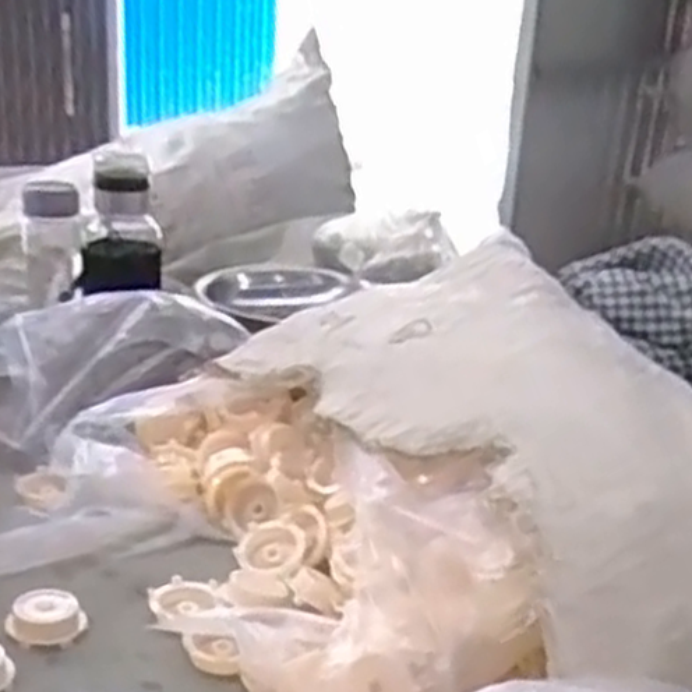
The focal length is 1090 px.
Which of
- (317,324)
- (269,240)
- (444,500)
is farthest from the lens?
(269,240)

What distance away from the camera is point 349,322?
1.00 meters

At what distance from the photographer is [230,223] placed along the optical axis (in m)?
2.07

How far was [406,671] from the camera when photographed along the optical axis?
25.20 inches

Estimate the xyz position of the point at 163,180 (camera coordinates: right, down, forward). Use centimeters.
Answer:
(-32.3, -28.6, 197.6)

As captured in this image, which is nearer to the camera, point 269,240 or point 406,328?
point 406,328

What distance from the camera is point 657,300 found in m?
1.06

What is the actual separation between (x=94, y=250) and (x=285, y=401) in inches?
18.01

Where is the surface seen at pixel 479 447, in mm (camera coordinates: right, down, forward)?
(95, 73, 786)

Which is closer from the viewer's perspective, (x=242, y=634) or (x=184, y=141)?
(x=242, y=634)

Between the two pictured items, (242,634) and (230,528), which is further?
(230,528)

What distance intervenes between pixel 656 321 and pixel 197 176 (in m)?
1.15

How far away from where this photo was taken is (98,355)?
3.499 ft

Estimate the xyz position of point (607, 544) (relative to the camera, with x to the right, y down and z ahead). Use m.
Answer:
(0.160, 0.122, 0.666)

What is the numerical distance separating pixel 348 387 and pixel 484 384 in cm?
12.9

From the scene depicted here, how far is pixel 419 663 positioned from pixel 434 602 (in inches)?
1.58

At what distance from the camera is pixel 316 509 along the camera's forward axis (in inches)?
33.89

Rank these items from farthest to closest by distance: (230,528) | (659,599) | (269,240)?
(269,240), (230,528), (659,599)

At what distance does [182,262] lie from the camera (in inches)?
75.37

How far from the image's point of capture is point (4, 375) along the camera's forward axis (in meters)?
1.09

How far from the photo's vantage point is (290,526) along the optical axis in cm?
85.9

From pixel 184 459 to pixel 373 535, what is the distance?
0.26 meters

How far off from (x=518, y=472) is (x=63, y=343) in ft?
1.79
